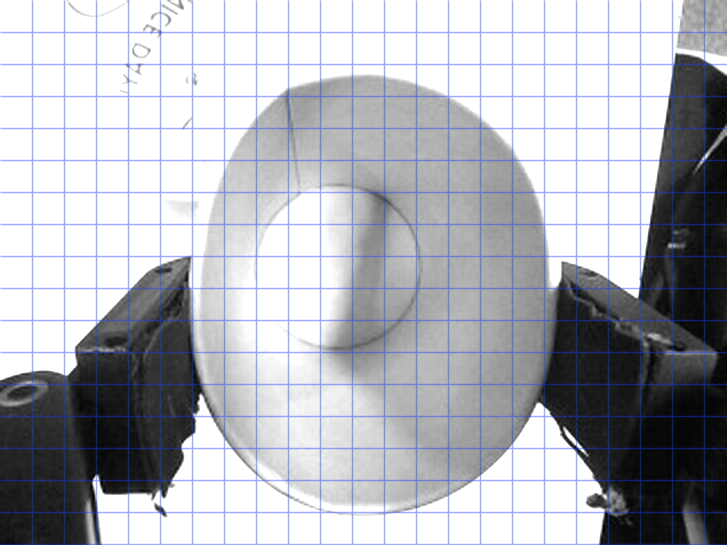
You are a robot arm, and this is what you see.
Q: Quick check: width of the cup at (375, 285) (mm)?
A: 60 millimeters
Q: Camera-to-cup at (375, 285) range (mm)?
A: 161 millimeters
